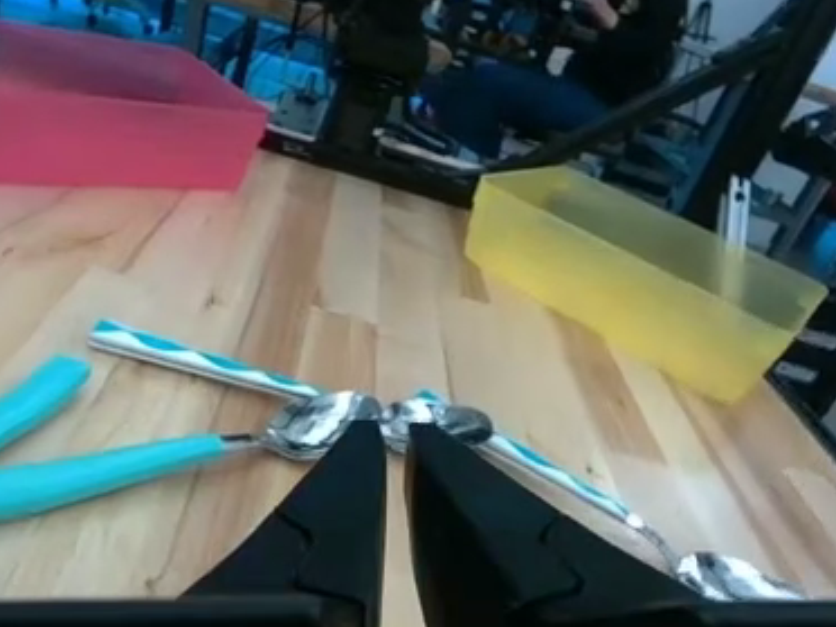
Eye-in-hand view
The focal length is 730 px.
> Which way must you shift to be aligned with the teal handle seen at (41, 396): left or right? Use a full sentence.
Measured against the claw, the teal handle seen at (41, 396) lies left.
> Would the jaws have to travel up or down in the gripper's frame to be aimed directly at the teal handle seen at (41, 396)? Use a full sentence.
For pointing at the teal handle seen at (41, 396), the required vertical shift in the end effector's frame is down.
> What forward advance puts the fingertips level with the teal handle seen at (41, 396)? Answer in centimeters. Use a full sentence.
The gripper's remaining advance to be level with the teal handle seen at (41, 396) is 17.0 cm.
